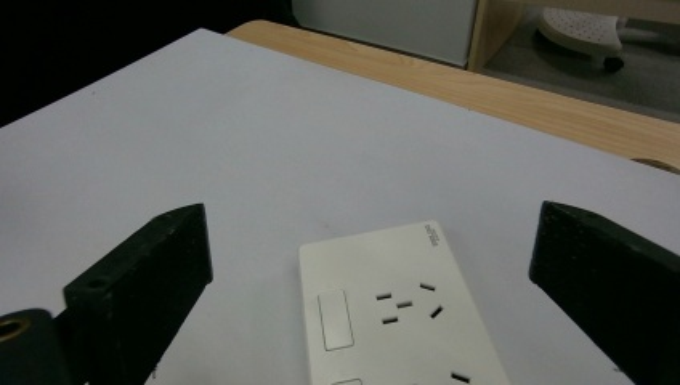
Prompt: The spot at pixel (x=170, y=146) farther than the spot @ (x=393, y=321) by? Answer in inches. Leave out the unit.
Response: 6.0

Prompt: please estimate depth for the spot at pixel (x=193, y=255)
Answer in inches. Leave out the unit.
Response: 3.4

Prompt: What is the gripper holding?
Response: nothing

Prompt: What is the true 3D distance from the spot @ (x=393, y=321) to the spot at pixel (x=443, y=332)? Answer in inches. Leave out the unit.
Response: 0.9

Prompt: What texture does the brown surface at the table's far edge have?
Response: It has a light wood grain.

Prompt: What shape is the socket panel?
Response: It is a flat rectangle with slightly rounded corners.

